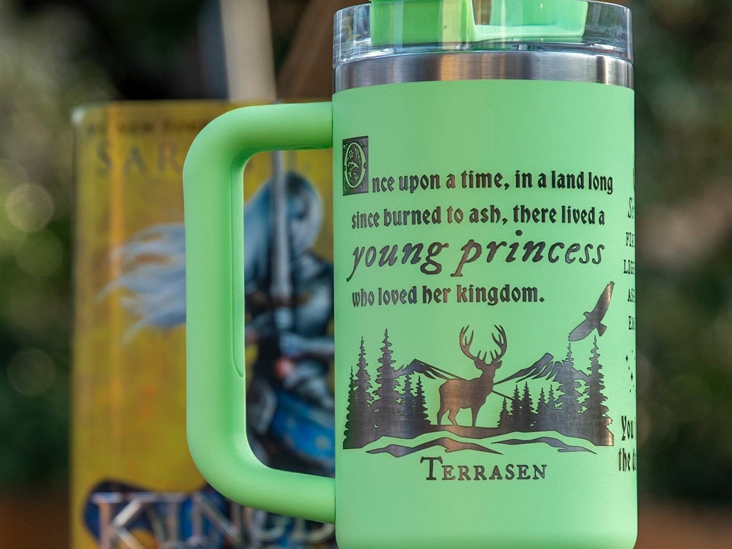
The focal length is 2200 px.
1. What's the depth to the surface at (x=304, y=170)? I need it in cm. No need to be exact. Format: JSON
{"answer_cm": 95}
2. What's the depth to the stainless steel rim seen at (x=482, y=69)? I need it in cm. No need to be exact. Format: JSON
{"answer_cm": 69}
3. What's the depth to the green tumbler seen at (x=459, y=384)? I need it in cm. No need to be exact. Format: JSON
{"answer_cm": 68}
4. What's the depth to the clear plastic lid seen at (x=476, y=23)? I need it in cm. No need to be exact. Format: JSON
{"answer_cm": 69}
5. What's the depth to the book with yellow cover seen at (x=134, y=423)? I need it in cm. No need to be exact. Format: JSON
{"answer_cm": 95}
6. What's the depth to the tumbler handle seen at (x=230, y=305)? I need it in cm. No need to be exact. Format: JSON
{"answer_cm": 72}
